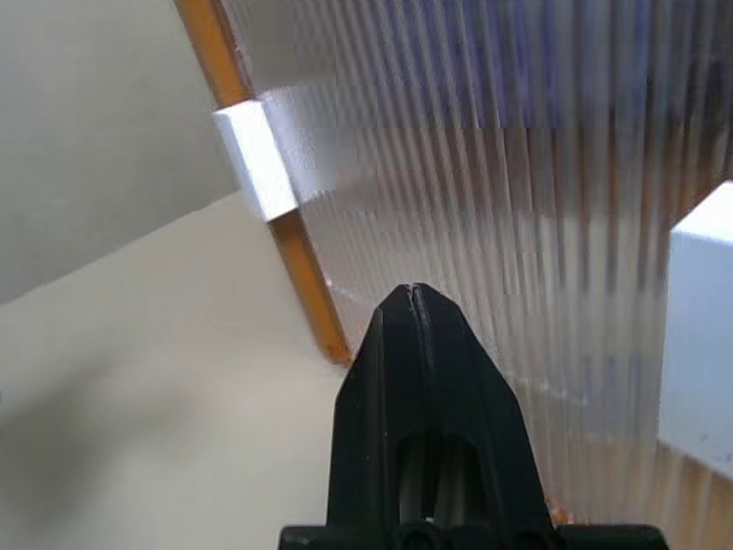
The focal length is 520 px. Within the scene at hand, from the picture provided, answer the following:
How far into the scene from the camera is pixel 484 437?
0.222 ft

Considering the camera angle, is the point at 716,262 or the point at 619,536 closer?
the point at 619,536

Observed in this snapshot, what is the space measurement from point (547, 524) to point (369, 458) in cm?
2.3

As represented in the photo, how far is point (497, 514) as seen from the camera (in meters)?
0.061

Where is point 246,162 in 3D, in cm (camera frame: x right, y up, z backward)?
(-5.6, 5.3, -24.2)

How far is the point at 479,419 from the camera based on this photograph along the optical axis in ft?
0.229

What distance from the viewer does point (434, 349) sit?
81 mm

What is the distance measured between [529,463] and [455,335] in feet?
0.078

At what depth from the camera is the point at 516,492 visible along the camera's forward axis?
0.206 feet

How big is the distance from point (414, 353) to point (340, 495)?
0.025 m

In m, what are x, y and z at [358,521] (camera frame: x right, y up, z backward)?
(-0.001, -0.030, -0.062)

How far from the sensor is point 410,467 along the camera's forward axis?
71mm

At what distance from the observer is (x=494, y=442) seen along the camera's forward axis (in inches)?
2.64

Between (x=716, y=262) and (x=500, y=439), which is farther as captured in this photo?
(x=716, y=262)

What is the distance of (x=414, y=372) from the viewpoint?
3.04 inches

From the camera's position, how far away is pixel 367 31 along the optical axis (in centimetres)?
15.7

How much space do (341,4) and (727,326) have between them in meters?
0.137

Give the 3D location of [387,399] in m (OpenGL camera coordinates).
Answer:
(0.003, -0.018, -0.073)

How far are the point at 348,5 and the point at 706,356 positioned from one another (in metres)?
0.137

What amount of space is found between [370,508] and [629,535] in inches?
1.19
